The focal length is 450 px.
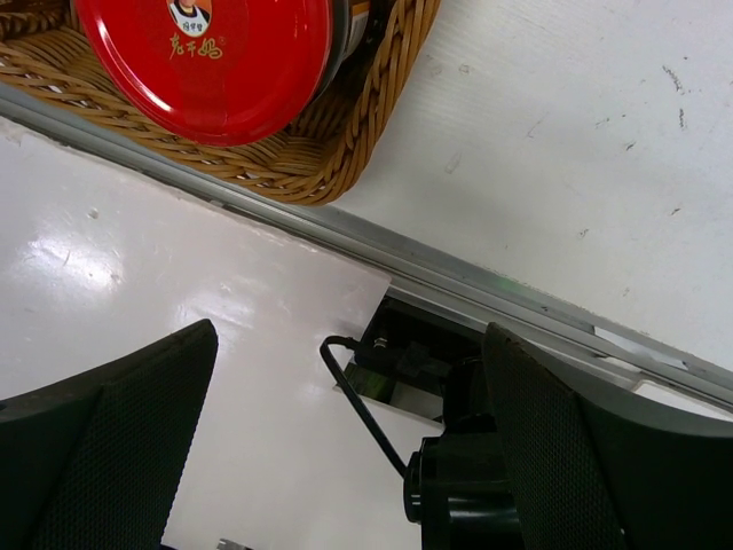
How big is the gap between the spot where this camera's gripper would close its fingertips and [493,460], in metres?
0.14

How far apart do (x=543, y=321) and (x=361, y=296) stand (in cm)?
13.6

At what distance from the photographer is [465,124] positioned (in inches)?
9.85

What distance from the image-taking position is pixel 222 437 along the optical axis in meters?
0.47

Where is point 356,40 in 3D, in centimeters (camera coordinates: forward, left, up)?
(17.3, 0.4, 9.4)

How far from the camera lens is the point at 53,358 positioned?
0.43m

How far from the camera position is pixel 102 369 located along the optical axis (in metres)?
0.10

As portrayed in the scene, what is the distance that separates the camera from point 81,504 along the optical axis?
0.269ft

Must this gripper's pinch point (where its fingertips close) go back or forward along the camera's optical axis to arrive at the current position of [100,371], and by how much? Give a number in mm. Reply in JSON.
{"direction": "back", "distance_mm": 49}

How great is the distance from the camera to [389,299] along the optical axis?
0.33 m

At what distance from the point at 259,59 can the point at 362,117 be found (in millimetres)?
91

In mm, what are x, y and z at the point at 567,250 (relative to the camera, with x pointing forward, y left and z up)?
(285, -128, 20)

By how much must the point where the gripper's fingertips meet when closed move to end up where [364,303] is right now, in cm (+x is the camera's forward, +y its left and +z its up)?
(18.0, -0.5, 0.1)

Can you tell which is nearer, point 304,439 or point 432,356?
point 432,356

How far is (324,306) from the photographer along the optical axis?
33.8cm

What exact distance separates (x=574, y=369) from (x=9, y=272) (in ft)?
1.44

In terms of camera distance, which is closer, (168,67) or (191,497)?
(168,67)

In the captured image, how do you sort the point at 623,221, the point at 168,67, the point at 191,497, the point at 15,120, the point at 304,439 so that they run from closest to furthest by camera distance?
the point at 168,67 < the point at 623,221 < the point at 15,120 < the point at 304,439 < the point at 191,497

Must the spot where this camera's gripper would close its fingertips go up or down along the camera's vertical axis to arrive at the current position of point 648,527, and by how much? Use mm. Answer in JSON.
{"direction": "down", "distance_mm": 19}

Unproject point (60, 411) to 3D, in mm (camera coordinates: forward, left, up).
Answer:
(77, 53, -22)

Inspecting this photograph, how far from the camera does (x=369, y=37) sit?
0.21 meters

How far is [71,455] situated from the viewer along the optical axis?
0.08 metres

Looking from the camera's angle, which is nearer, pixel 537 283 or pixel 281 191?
pixel 281 191

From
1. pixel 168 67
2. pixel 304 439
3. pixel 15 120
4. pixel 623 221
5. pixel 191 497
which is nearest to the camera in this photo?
pixel 168 67

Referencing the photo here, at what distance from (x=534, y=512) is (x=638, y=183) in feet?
0.72

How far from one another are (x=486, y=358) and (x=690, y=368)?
28.8 centimetres

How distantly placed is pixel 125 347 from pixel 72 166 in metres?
0.17
